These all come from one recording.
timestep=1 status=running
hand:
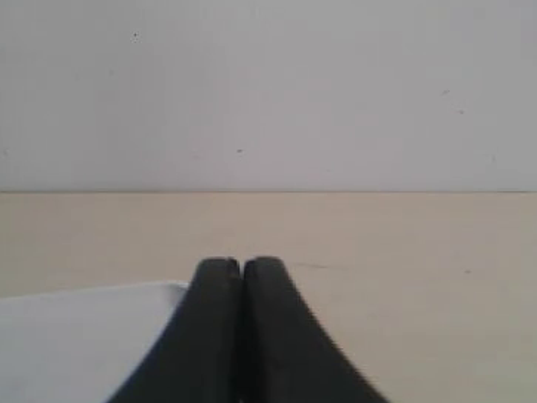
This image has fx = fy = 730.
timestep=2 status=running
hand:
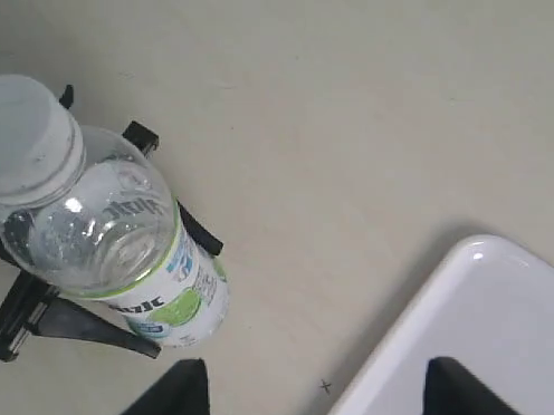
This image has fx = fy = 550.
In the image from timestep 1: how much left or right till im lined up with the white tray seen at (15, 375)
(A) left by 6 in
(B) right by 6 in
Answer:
A
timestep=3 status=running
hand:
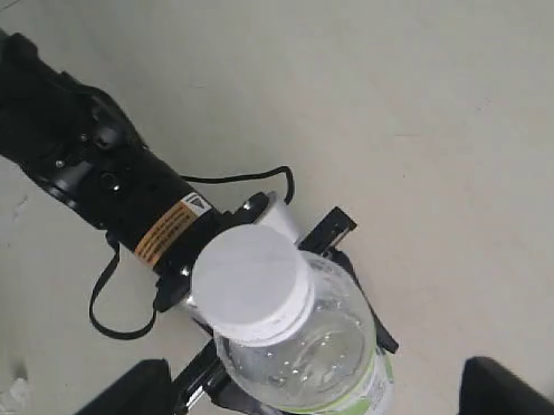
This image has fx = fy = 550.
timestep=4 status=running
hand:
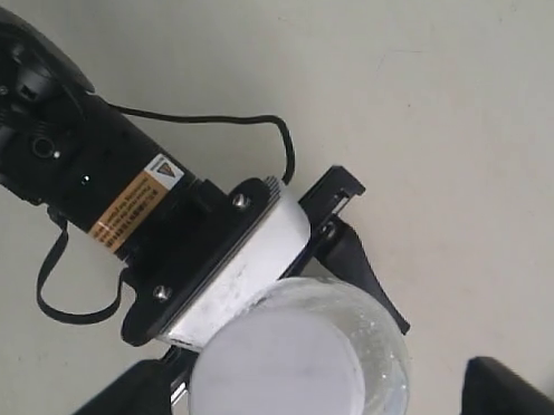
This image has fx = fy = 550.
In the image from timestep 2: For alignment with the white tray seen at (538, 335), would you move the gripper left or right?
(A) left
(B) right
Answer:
B
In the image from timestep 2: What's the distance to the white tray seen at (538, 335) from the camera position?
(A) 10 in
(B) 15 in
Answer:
B
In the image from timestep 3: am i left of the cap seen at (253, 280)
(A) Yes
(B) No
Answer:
B
